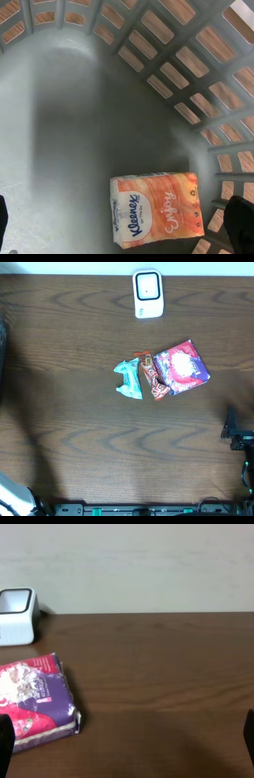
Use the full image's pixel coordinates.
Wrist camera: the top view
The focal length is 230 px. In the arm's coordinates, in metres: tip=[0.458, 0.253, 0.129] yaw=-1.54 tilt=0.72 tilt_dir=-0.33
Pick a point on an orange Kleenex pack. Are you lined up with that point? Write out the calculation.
Orange Kleenex pack: pixel (156, 207)
Going straight down, the gripper lands at: (76, 190)
Offset right in the picture ≈ 0.059 m
Offset up in the picture ≈ -0.011 m
Picture right, in the arm's axes = (cos(yaw), sin(yaw)) = (cos(-1.54), sin(-1.54)) = (0.031, -1.000)
Picture up, in the arm's axes = (-sin(yaw), cos(yaw)) = (1.000, 0.031)
Move = offset right · picture right + offset up · picture up = 0.059 · (0.031, -1.000) + (-0.011) · (1.000, 0.031) = (-0.009, -0.059) m
Target = tip + move = (0.458, 0.253) + (-0.009, -0.059) = (0.449, 0.194) m
Distance to move = √((-0.009)² + (-0.059)²) = 0.060 m
Lined up (within 0.02 m)? 0.060 ≥ 0.02, so no
